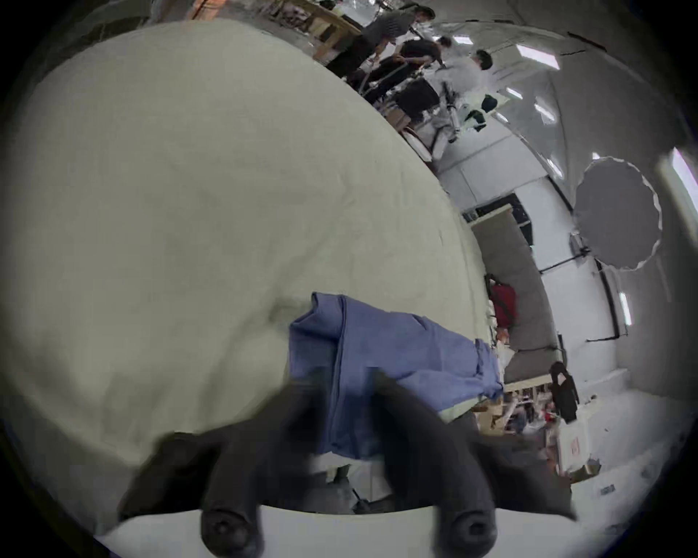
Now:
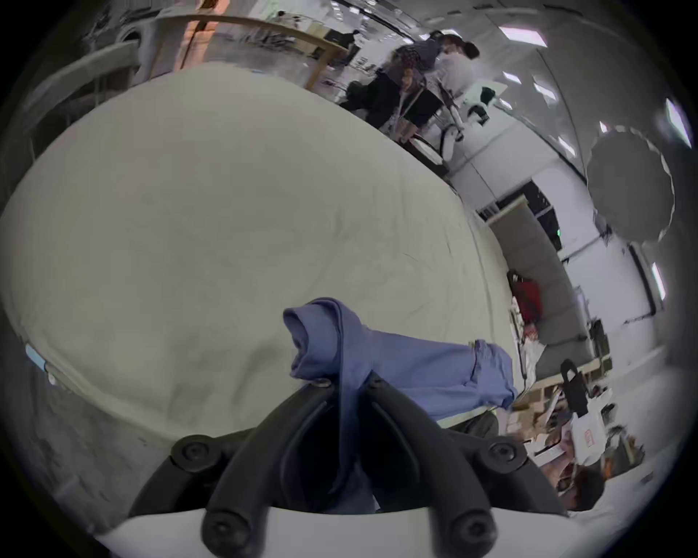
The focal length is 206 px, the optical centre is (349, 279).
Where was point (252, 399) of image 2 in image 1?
[235, 405]
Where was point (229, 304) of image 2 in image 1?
[207, 255]
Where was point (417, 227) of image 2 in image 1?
[418, 211]
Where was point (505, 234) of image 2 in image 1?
[486, 238]
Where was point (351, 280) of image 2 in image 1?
[362, 250]
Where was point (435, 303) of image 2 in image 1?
[435, 292]
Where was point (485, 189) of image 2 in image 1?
[469, 193]
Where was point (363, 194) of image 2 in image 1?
[371, 165]
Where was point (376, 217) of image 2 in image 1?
[383, 190]
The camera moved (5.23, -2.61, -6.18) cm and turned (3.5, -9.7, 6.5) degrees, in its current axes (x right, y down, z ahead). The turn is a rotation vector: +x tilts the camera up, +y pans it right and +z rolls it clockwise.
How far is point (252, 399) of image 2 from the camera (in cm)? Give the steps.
In image 1: (235, 405)
Lens distortion: too large to triangulate
Depth ≈ 17.3 cm
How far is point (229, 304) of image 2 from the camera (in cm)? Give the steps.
In image 1: (207, 255)
Lens distortion: too large to triangulate
Depth ≈ 20.3 cm
